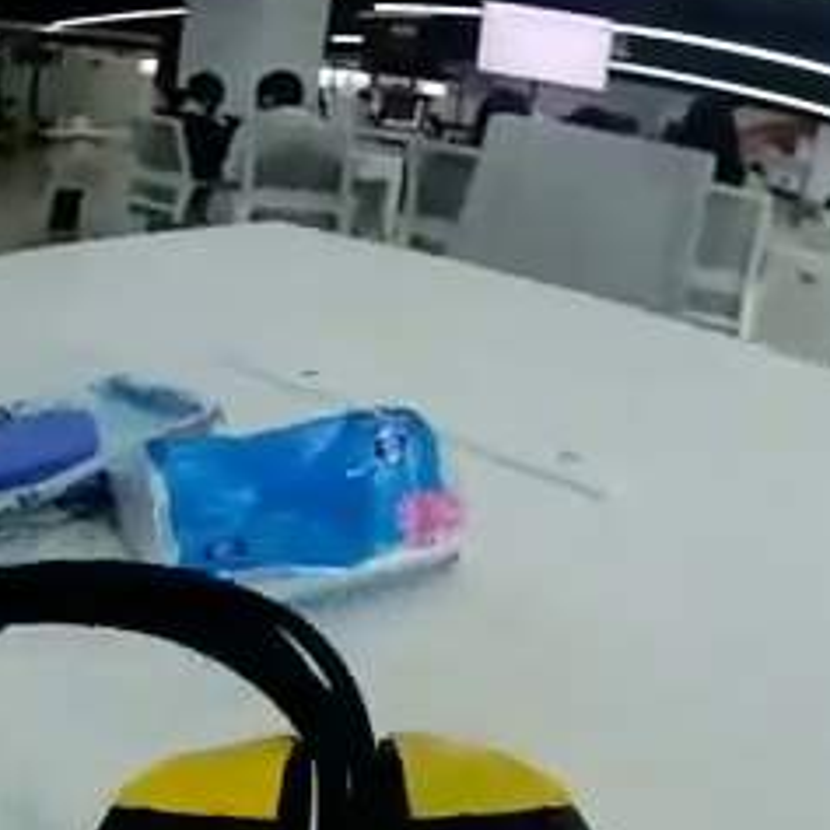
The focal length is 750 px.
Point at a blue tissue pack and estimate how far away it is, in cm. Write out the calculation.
Location: (337, 502)
Opposite edges: (279, 429), (303, 595)
Apparent size = sqrt((303 - 279)**2 + (595 - 429)**2) = 168 px
Physical size ~ 7.0 cm
Depth = focal length * physical size / apparent size = 750 * 7.0 / 168 = 31.2 cm
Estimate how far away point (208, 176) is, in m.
3.47
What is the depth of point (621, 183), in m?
1.27
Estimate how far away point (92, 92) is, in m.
5.07
